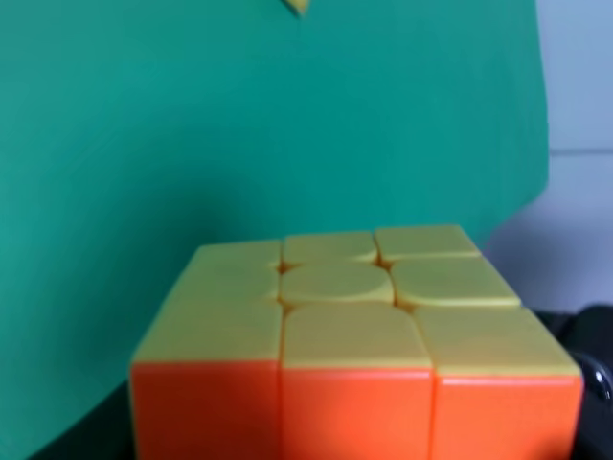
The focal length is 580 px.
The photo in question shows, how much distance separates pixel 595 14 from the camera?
23.36 inches

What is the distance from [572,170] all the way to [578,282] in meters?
0.138

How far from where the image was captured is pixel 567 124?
661 millimetres

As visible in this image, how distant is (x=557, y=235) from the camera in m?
0.706

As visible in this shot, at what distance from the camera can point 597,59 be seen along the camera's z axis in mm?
626

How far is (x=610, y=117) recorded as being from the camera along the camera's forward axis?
63.3 cm

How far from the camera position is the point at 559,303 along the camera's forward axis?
727 millimetres

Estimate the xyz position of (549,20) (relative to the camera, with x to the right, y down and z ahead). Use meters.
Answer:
(0.257, -0.217, 0.620)

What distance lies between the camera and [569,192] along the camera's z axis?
26.87 inches

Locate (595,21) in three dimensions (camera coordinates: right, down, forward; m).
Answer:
(0.295, -0.209, 0.597)

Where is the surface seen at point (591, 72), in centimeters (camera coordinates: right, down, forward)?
(30.8, -16.6, 63.2)

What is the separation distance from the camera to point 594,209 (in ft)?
2.206

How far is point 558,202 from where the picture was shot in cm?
69.4
